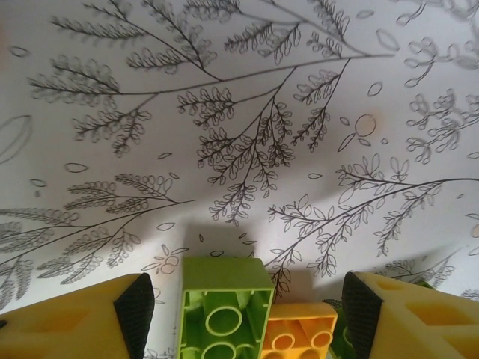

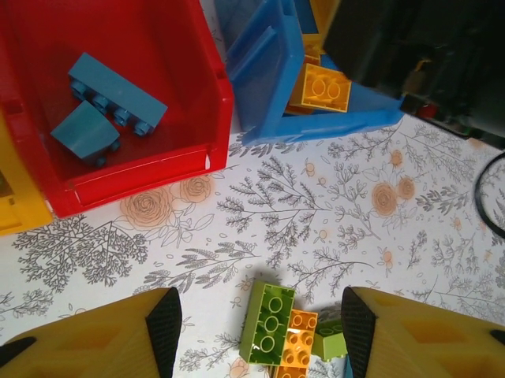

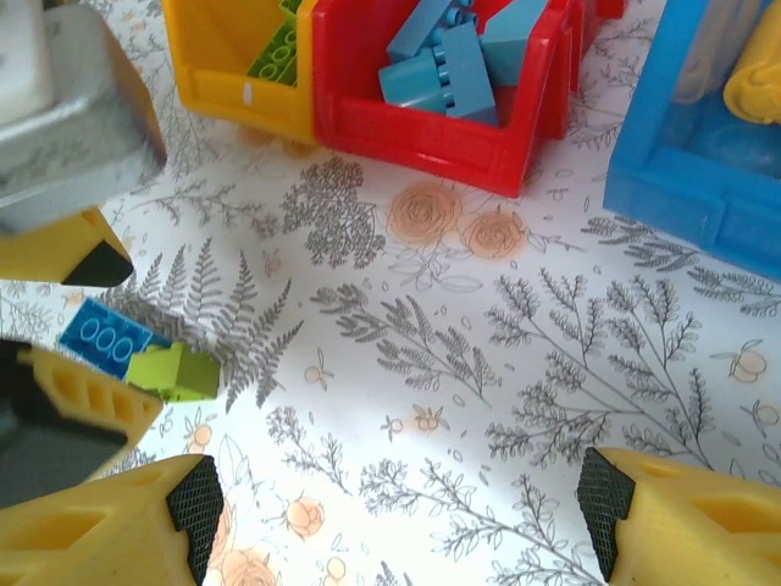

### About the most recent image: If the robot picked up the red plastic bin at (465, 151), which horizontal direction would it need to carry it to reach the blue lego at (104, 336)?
left

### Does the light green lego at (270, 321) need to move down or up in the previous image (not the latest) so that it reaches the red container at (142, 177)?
up

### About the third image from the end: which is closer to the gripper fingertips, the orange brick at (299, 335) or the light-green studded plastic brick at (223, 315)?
light-green studded plastic brick

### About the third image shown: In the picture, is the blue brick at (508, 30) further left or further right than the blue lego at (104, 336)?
right

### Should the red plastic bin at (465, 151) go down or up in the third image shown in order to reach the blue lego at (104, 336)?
down

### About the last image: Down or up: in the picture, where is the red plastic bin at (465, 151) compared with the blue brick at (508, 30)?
down

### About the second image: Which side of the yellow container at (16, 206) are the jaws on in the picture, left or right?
right

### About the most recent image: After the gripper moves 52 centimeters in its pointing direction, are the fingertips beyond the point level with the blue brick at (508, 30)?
yes

